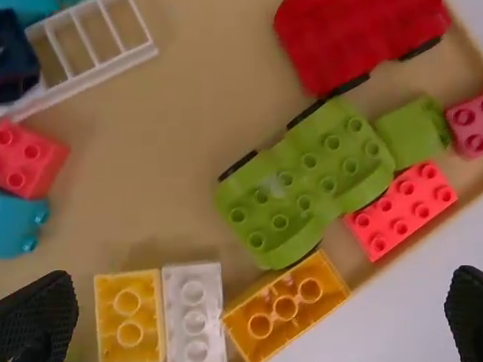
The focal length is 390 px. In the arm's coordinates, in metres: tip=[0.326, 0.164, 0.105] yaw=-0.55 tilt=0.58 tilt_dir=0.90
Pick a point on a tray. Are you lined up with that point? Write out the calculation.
Tray: pixel (158, 147)
Where the gripper would land: (245, 238)
Error right in the image ≈ -0.050 m
Error up in the image ≈ 0.051 m
Image right, in the arm's axes = (cos(yaw), sin(yaw)) = (cos(-0.55), sin(-0.55)) = (0.853, -0.523)
Image up, in the arm's axes = (-sin(yaw), cos(yaw)) = (0.523, 0.853)
Move = error right * image right + error up * image up = -0.050 * (0.853, -0.523) + 0.051 * (0.523, 0.853) = (-0.016, 0.070) m
Target = tip + move = (0.326, 0.164) + (-0.016, 0.070) = (0.310, 0.234) m
Length of the move = sqrt((-0.016)^2 + 0.070^2) = 0.072 m
Lined up (within 0.02 m)? 0.072 >= 0.02, so no
